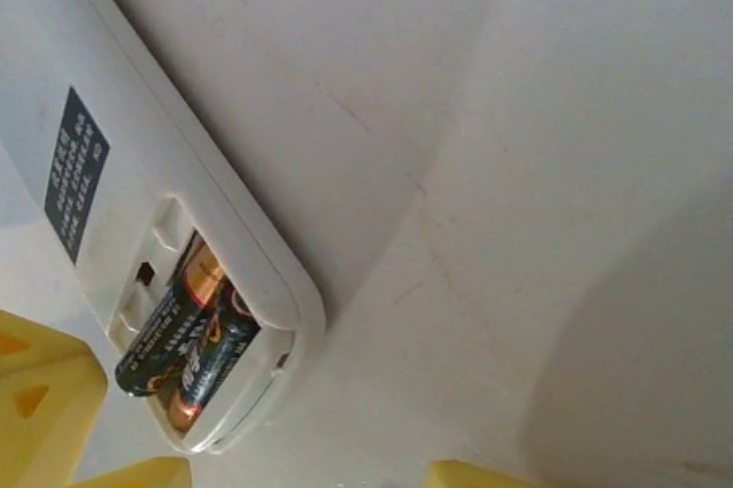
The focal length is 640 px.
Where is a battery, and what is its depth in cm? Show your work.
Position in the image: (176, 326)
Edge pixels: (155, 311), (199, 339)
Apparent size = √((199 - 155)² + (339 - 311)²) = 52 px
Actual size ≈ 1.0 cm
Distance = focal length · actual size / apparent size = 640 · 1.0 / 52 = 12.3 cm
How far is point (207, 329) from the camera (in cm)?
11.1
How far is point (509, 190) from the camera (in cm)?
7.8
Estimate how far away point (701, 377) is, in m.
0.066
